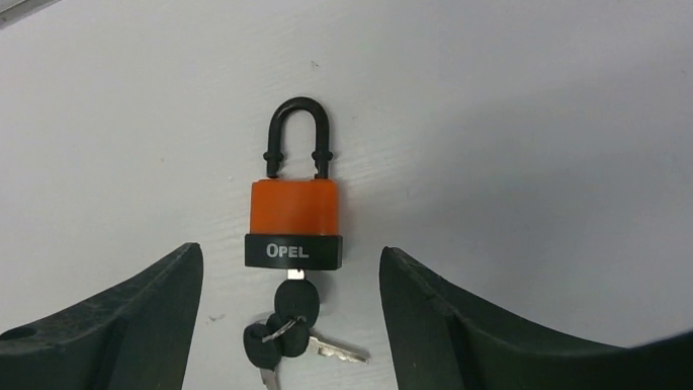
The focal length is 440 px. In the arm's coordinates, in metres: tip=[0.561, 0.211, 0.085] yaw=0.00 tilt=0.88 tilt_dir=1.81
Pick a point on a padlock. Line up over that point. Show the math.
Padlock: pixel (293, 240)
Spot straight below the gripper: (323, 237)
Gap right in the image ≈ -0.013 m
Gap up in the image ≈ -0.002 m
Image right, in the arm's axes = (cos(yaw), sin(yaw)) = (cos(0.00), sin(0.00)) = (1.000, 0.000)
Image up, in the arm's axes = (-sin(yaw), cos(yaw)) = (0.000, 1.000)
Move = gap right × image right + gap up × image up = -0.013 × (1.000, 0.000) + (-0.002) × (0.000, 1.000) = (-0.013, -0.002) m
New position = tip + move = (0.561, 0.211) + (-0.013, -0.002) = (0.548, 0.209) m
Distance to move = √((-0.013)² + (-0.002)²) = 0.013 m
Lined up before the move (within 0.02 m)? 0.013 < 0.02, so yes
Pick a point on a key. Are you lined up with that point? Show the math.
Key: pixel (261, 352)
Spot straight below the gripper: (323, 237)
Gap right in the image ≈ -0.036 m
Gap up in the image ≈ -0.062 m
Image right, in the arm's axes = (cos(yaw), sin(yaw)) = (cos(0.00), sin(0.00)) = (1.000, 0.000)
Image up, in the arm's axes = (-sin(yaw), cos(yaw)) = (0.000, 1.000)
Move = gap right × image right + gap up × image up = -0.036 × (1.000, 0.000) + (-0.062) × (0.000, 1.000) = (-0.036, -0.062) m
New position = tip + move = (0.561, 0.211) + (-0.036, -0.062) = (0.525, 0.149) m
Distance to move = √((-0.036)² + (-0.062)²) = 0.072 m
Lined up (within 0.02 m)? 0.072 ≥ 0.02, so no
